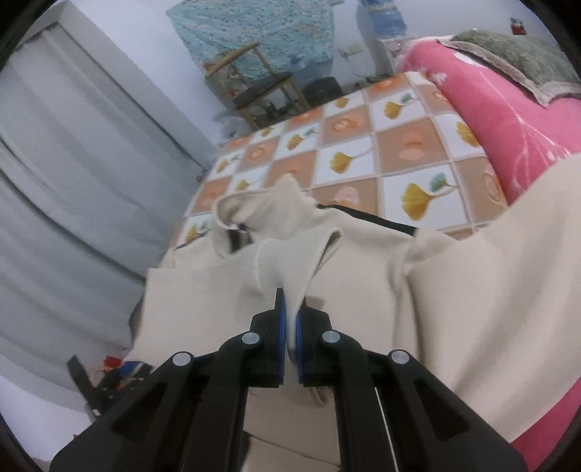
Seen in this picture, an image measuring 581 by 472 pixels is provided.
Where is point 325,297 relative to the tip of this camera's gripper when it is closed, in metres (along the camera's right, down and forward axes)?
(0.034, 0.020, 0.087)

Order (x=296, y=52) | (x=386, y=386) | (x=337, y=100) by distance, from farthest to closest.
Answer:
(x=296, y=52)
(x=337, y=100)
(x=386, y=386)

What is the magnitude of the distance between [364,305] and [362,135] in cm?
27.1

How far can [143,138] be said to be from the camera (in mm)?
1383

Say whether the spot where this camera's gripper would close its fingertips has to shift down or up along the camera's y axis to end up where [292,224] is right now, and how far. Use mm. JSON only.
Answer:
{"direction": "up", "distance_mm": 53}

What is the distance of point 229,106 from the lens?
182.7cm

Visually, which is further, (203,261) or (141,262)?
(141,262)

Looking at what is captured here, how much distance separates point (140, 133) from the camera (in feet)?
4.43

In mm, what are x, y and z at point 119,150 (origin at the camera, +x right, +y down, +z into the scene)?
(-1243, -653, 1217)

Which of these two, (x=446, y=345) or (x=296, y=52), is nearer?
(x=446, y=345)

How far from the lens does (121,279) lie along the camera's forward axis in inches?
50.86

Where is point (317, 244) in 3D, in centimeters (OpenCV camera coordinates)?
(1.8, 0.3, 14.3)

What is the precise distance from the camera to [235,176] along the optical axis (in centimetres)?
46.8

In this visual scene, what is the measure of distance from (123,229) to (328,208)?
1600mm

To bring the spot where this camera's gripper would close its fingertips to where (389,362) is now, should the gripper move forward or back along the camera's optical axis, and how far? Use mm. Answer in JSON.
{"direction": "back", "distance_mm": 64}

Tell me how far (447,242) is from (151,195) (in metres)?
1.80

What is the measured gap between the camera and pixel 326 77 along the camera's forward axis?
149.4 cm

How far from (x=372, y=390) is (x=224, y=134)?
7.056ft

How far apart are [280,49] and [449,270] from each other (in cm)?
193.6

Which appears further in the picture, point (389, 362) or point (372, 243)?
point (372, 243)

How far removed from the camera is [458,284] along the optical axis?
0.441ft

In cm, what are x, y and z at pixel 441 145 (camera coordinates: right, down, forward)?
(19.8, -12.4, 22.8)

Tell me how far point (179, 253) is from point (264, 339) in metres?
0.37

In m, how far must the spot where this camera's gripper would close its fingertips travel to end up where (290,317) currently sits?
0.02

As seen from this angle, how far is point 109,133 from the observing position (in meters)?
1.12

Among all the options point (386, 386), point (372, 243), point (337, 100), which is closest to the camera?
point (386, 386)

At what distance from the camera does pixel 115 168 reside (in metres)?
1.21
